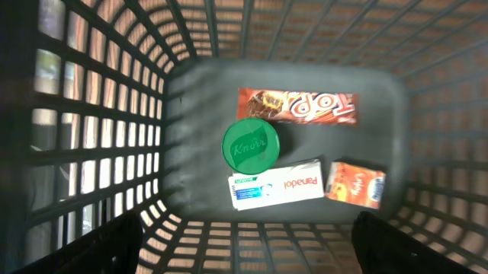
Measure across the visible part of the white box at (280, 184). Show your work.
Real span: about 12.6 cm
Edges: (230, 192), (322, 178)
Span in pixels = sqrt((322 - 230)^2 + (192 - 178)^2) = 93 px
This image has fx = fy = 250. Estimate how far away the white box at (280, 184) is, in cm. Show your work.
Depth = focal length * real span / span in pixels = 250 * 12.6 / 93 = 33.9 cm
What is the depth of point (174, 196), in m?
0.352
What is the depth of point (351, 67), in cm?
35.4
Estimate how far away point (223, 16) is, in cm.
24.5
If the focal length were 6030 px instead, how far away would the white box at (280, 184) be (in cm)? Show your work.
Depth = focal length * real span / span in pixels = 6030 * 12.6 / 93 = 817.0 cm
